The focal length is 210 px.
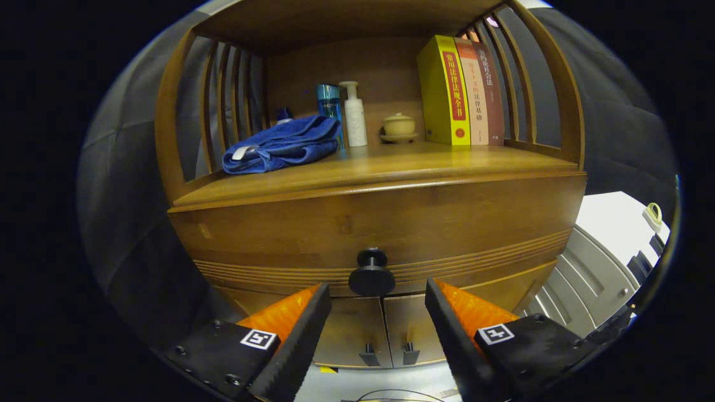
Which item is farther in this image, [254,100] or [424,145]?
[254,100]

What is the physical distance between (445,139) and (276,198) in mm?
331

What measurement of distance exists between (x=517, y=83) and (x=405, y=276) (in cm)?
43.1

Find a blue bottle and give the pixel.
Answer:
(329, 105)

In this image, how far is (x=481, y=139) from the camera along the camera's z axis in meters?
0.33

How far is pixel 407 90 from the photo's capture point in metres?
0.46

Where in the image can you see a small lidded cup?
[399, 125]

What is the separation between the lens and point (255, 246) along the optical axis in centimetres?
20.3

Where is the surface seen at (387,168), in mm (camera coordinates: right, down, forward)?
(28, -35, 189)

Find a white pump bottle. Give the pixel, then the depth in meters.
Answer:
(354,116), 0.450 meters

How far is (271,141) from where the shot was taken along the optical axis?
287 mm

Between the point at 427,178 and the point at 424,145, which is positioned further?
the point at 424,145

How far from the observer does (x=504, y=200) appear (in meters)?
0.17

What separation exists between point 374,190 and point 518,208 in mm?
152

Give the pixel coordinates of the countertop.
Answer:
[409,162]

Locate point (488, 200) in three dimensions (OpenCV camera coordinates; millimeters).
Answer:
(122, -2, 167)

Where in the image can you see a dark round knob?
[372,274]

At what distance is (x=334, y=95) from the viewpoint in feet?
1.37

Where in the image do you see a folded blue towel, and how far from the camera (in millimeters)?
(282,146), 269 millimeters

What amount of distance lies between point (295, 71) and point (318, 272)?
0.58 metres

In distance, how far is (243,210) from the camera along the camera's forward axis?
0.628 feet

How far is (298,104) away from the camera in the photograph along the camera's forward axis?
1.608 ft

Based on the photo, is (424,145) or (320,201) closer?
(320,201)
